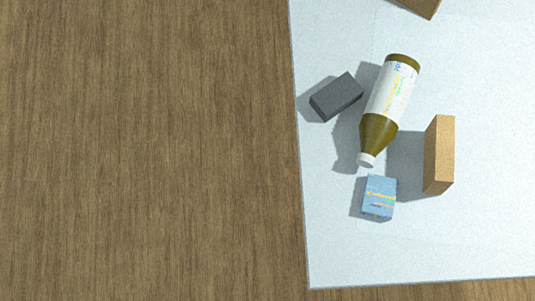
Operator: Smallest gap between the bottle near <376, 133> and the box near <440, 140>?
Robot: About 1.7 inches.
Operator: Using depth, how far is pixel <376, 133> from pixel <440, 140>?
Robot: About 3.8 inches.
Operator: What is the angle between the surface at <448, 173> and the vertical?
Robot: About 90 degrees.
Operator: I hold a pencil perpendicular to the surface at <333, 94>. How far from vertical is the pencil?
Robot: About 0 degrees.
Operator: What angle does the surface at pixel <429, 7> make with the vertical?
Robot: About 0 degrees.
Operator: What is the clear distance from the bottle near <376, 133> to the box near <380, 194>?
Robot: About 0.3 inches.
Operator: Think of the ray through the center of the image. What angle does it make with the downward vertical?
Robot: About 18 degrees.
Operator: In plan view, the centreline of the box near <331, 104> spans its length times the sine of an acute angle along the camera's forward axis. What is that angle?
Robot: About 36 degrees.
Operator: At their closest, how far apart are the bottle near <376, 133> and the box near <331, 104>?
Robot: About 0.5 inches.
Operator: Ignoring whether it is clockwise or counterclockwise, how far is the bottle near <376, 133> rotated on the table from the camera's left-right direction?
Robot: About 68 degrees.
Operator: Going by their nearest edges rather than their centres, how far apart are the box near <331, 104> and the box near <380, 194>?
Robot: About 4.4 inches.
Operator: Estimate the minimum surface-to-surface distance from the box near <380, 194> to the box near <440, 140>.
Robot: About 1.6 inches.
